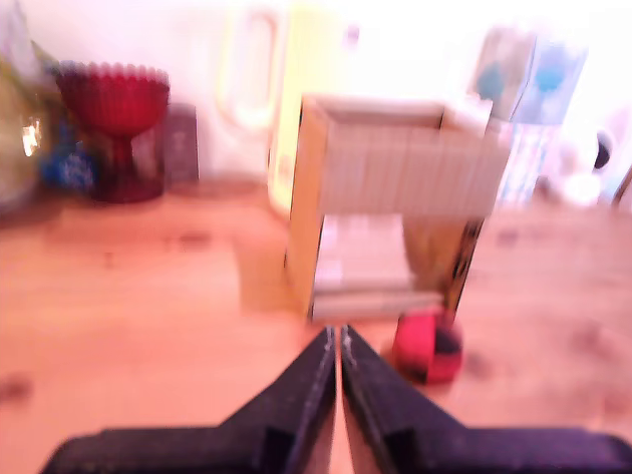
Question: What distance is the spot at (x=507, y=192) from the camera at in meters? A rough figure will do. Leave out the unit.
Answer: 0.73

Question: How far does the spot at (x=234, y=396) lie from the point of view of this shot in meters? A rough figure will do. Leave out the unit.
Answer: 0.33

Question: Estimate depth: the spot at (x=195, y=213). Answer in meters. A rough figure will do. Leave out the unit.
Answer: 0.58

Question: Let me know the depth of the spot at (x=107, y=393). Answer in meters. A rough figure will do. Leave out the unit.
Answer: 0.32

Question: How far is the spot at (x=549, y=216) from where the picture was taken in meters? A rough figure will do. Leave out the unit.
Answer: 0.69

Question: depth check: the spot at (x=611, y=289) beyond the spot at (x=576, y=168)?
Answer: No

